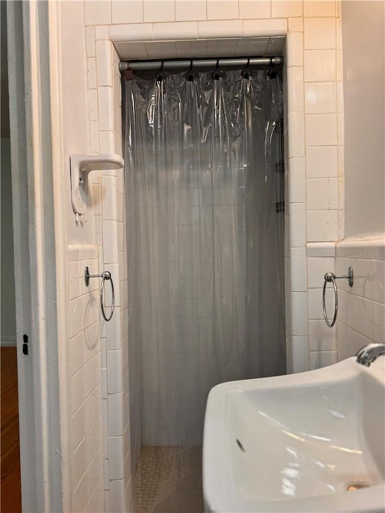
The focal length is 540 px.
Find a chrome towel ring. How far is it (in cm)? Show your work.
Position in the image: (334, 286)
Endpoints: (326, 323), (349, 266)
Apparent span = √((349 − 326)² + (323 − 266)²) = 61 px
Actual span ≈ 19.2 cm
Depth = focal length × actual span / apparent span = 540 × 19.2 / 61 = 170.0 cm
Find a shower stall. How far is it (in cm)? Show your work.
Position in the image: (198, 258)
Endpoints: (174, 508), (216, 66)
Apparent span = √((216 − 174)² + (508 − 66)²) = 444 px
Actual span ≈ 161.9 cm
Depth = focal length × actual span / apparent span = 540 × 161.9 / 444 = 196.9 cm
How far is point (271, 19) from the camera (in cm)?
171.9
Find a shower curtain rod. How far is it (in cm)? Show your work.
Position in the image: (200, 63)
Endpoints: (119, 65), (283, 59)
Apparent span = √((283 − 119)² + (65 − 59)²) = 164 px
Actual span ≈ 56.3 cm
Depth = focal length × actual span / apparent span = 540 × 56.3 / 164 = 185.4 cm
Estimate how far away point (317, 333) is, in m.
1.76
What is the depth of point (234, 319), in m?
1.98
